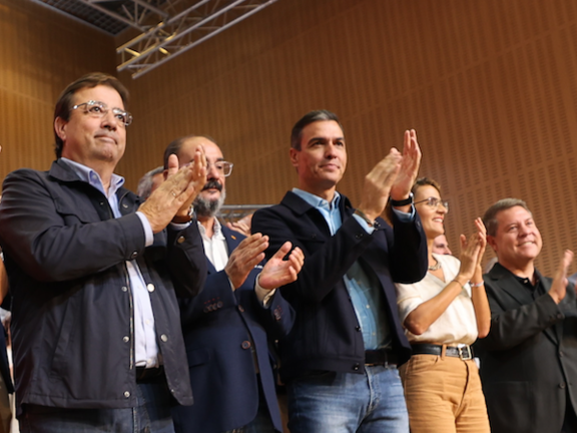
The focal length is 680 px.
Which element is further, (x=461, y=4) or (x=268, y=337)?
(x=461, y=4)

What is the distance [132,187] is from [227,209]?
2.16m

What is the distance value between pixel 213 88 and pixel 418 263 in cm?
640

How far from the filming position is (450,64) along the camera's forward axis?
261 inches

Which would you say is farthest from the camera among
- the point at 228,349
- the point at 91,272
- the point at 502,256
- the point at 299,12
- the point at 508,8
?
the point at 299,12

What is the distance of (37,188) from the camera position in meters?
1.83

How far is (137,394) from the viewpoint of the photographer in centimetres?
174

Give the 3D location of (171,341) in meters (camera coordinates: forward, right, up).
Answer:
(1.79, -0.31, -0.33)

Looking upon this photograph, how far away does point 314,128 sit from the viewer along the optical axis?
8.74ft

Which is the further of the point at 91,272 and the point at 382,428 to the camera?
the point at 382,428

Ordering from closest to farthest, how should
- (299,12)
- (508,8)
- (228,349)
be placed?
1. (228,349)
2. (508,8)
3. (299,12)

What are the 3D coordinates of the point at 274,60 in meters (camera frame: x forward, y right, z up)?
(7.96, -0.16, 1.82)

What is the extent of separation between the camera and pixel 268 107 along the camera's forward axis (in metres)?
7.87

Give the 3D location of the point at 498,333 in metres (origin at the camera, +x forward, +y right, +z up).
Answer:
(3.04, 0.94, -0.52)

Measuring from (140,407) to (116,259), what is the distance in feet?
1.25

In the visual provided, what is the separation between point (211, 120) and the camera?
836 centimetres

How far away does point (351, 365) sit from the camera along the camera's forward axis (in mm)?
2142

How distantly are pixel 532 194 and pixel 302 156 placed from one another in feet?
12.8

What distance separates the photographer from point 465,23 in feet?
21.6

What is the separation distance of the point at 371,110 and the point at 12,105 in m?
4.02

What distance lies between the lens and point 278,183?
24.9 feet

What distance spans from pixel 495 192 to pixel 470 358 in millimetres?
3757

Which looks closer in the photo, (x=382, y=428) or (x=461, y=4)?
(x=382, y=428)
